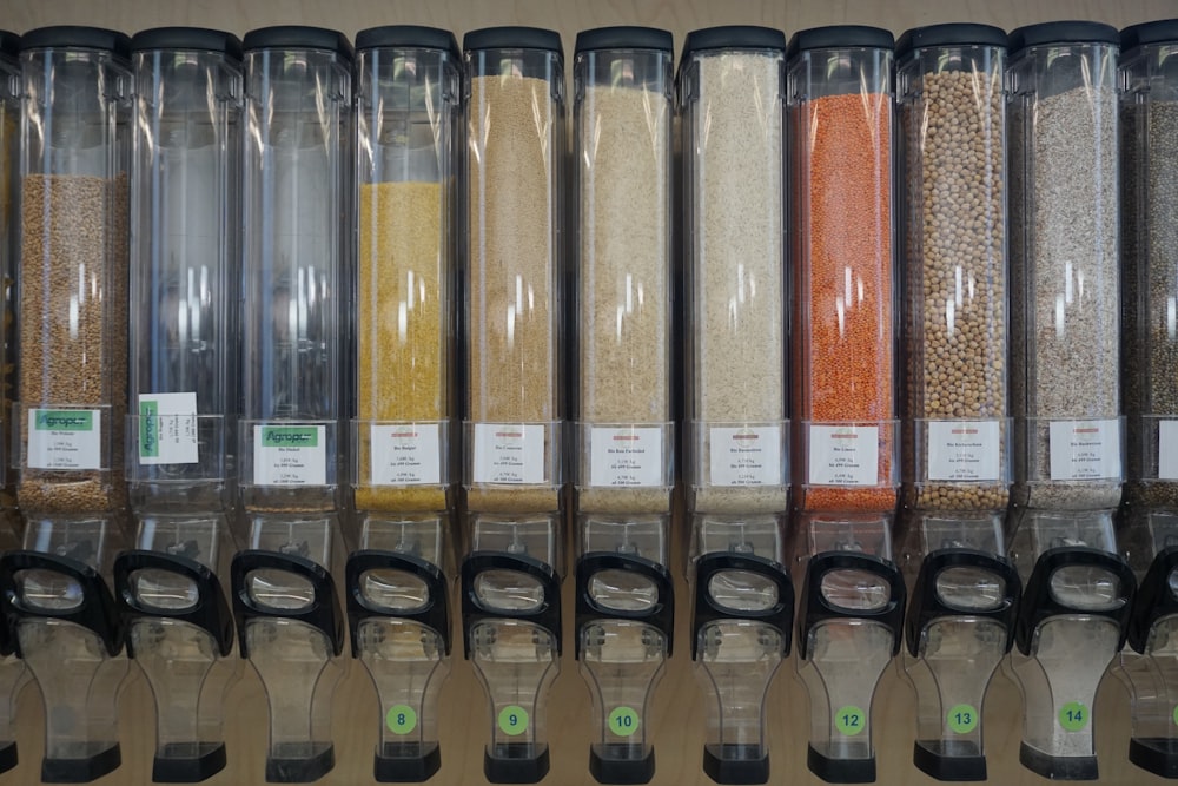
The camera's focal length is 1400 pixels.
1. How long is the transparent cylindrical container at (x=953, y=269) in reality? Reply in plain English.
close to 0.65 meters
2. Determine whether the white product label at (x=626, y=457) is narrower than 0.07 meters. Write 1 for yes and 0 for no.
0
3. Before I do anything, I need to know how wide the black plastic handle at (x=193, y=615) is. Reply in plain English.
0.15 meters, roughly.
